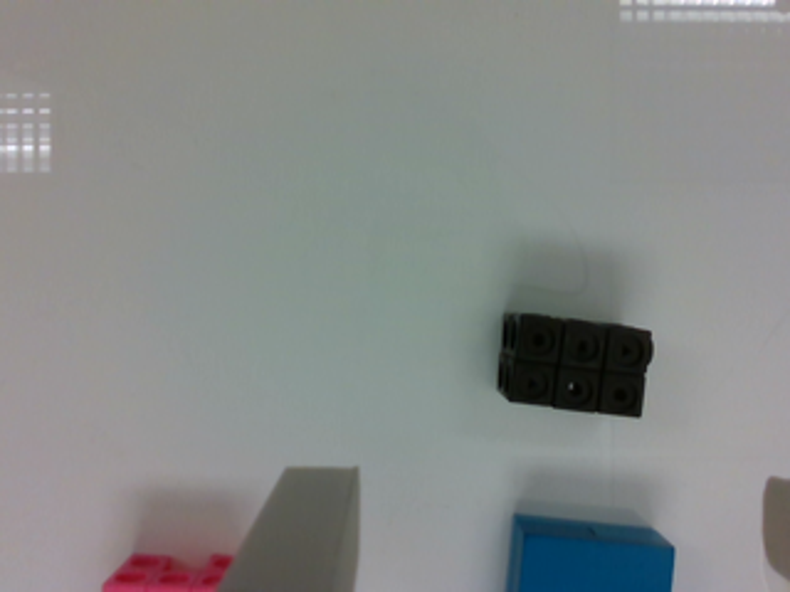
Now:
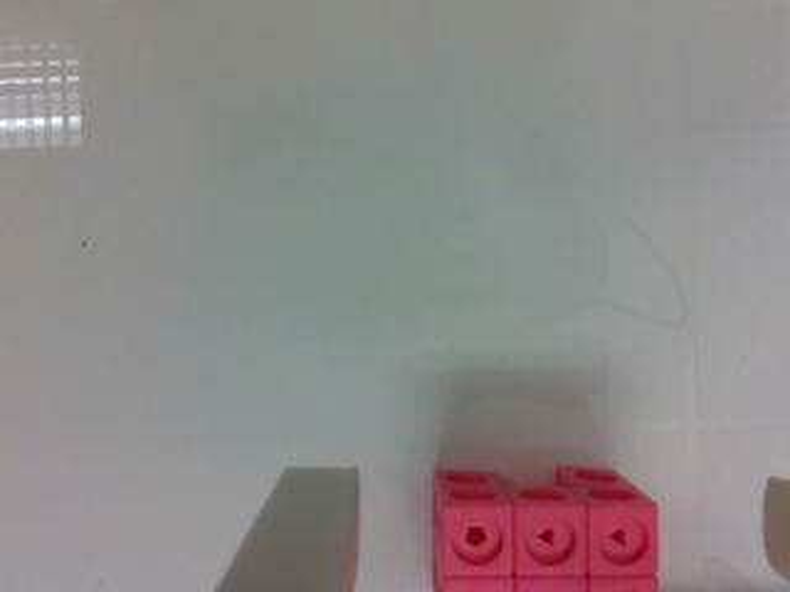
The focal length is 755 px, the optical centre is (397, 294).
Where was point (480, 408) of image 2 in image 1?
[162, 514]
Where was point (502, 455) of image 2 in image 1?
[175, 545]
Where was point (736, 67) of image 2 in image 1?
[337, 299]
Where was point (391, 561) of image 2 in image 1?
out of view
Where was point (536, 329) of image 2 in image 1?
[201, 464]
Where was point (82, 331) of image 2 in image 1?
out of view
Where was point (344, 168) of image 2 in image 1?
[78, 355]
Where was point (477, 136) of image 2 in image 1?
[167, 337]
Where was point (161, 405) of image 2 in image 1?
out of view
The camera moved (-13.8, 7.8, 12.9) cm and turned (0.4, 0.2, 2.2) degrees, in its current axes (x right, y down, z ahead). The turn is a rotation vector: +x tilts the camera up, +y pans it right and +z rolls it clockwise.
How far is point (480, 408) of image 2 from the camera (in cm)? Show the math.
Same point in image 1: (162, 514)
Lens distortion: small
Without the rotation = (162, 514) rotated by (-0.4, -0.2, -2.2) degrees = (167, 529)
Parallax in x = 167 - 480 = -313 px
Pixels from centre = 167 - 397 = -230 px
Depth = (focal length * move right - pixels from centre * move ahead) / parallax = (755 * (-13.8) - (-230) * 12.9) / (-313) = (-10419 - (-2967)) / (-313) = -7452 / (-313) = 23.8 cm
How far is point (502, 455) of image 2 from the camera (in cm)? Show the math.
Same point in image 1: (175, 545)
Lens distortion: small
Without the rotation = (175, 545) rotated by (-0.4, -0.2, -2.2) degrees = (182, 560)
Parallax in x = 182 - 502 = -320 px
Pixels from centre = 182 - 397 = -215 px
Depth = (focal length * move right - pixels from centre * move ahead) / parallax = (755 * (-13.8) - (-215) * 12.9) / (-320) = (-10419 - (-2773.5)) / (-320) = -7645.5 / (-320) = 23.9 cm
